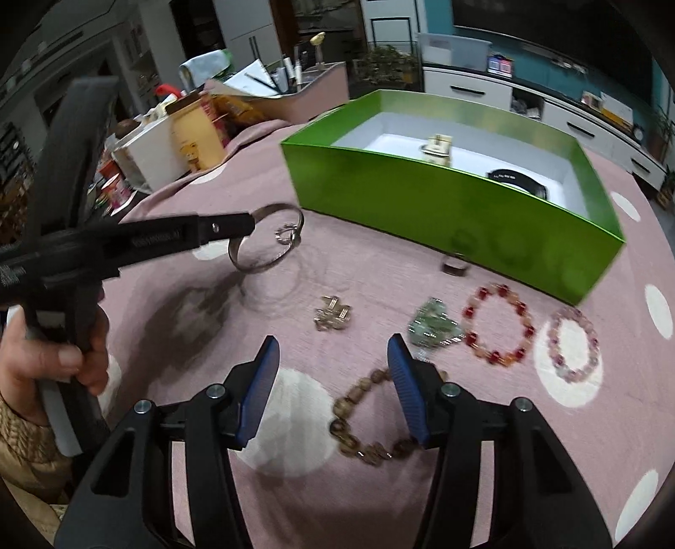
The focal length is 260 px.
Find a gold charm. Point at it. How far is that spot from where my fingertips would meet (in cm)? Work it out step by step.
Where the fingertips would meet: pixel (336, 346), depth: about 12.9 cm
Gold charm: pixel (333, 317), depth: about 17.2 cm
Forward = object depth - fingertip depth = 17.2 - 12.9 = 4.3 cm
Right of the fingertips: about -0.1 cm
Down from the fingertips: about -0.8 cm
Distance = sqrt(forward^2 + right^2 + down^2) = sqrt(4.3^2 + (-0.1)^2 + (-0.8)^2) = 4.4 cm
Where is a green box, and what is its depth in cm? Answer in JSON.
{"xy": [443, 203], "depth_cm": 15.8}
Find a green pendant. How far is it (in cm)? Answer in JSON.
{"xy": [433, 323], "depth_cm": 15.1}
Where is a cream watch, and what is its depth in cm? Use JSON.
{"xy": [439, 146], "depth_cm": 18.8}
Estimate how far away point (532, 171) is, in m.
0.244
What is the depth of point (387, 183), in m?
0.173
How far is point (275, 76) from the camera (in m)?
0.412
